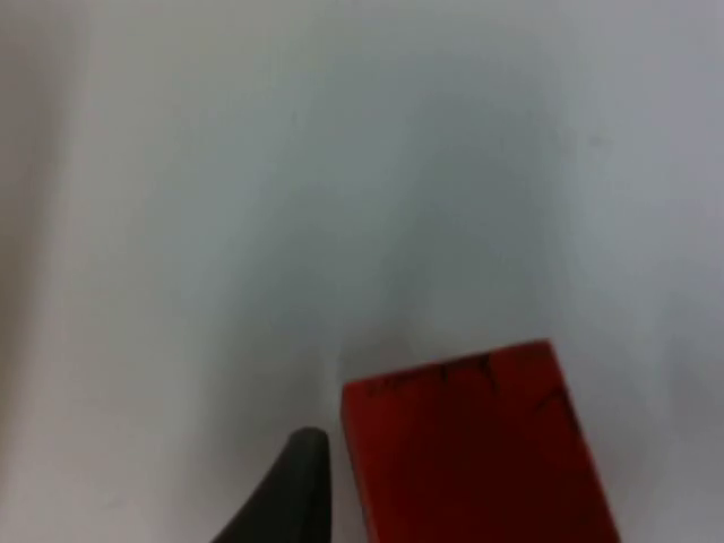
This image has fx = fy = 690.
Seen from the camera, which is farther off, the spot at (360, 117) or the red block seen at (475, 447)?
The spot at (360, 117)

Seen from the camera, which is farther off, the spot at (647, 25) or the spot at (451, 235)?
The spot at (647, 25)

Seen from the camera, which is farther off, the spot at (285, 503) or the spot at (281, 209)?
The spot at (281, 209)

How far into the scene is the spot at (358, 244), counting from the camera? Roughly is fine.
Around 22 cm

is the spot at (236, 339) closer than 50 cm to the camera
(Y/N)
Y

How much is the distance from the spot at (236, 339) to the red block seen at (475, 447)? Roughly is fine.
Around 8 cm

Find the real distance, not the image one, between the spot at (647, 25) and the spot at (360, 117). Roughly is fine.
Around 11 cm

In three-dimensional space, how far apart are the spot at (285, 503) and the spot at (451, 235)? Roughly is fine.
Around 14 cm

